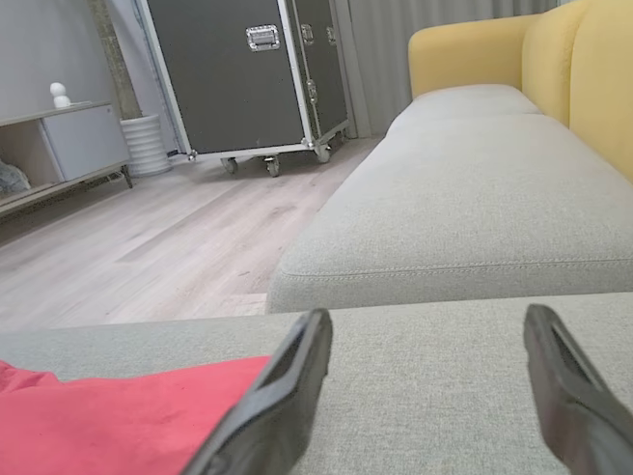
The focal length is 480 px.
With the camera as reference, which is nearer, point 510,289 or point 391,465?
point 391,465

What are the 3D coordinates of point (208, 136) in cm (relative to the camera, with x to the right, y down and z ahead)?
(-56.3, -54.0, 283.0)

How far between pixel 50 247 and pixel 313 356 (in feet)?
7.857

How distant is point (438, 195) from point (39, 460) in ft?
1.907

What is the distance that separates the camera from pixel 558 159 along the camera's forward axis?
31.96 inches

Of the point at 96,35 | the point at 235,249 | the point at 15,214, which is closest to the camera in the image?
the point at 235,249

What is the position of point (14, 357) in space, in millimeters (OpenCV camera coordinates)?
(-256, 105, 457)

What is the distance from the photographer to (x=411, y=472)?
0.724 ft

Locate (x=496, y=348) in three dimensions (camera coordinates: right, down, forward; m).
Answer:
(0.123, 0.076, 0.308)

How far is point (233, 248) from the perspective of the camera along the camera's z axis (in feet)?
5.883

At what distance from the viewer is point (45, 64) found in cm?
310.9

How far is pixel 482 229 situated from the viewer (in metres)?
0.585

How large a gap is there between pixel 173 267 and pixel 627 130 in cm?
142.5

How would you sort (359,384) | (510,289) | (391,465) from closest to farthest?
(391,465), (359,384), (510,289)

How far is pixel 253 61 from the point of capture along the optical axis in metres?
2.614

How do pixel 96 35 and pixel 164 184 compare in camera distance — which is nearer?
pixel 164 184

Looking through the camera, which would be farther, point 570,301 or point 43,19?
point 43,19

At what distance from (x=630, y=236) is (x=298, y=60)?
7.577ft

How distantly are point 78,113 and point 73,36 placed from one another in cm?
80.1

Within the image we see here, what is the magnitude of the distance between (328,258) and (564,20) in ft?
4.308

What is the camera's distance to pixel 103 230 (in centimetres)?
233.3

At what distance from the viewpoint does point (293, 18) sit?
2.563 m

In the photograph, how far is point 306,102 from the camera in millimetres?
2656
